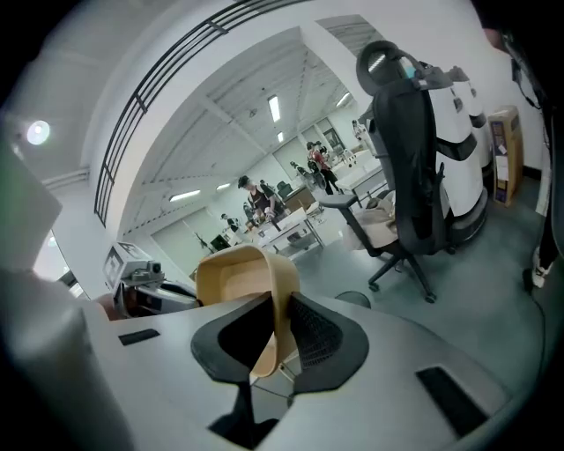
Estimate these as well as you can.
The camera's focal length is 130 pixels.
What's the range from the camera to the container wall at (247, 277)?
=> About 16.7 cm
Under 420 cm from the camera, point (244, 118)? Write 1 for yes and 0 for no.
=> 1
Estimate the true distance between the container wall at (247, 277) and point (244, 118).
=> About 348.6 cm
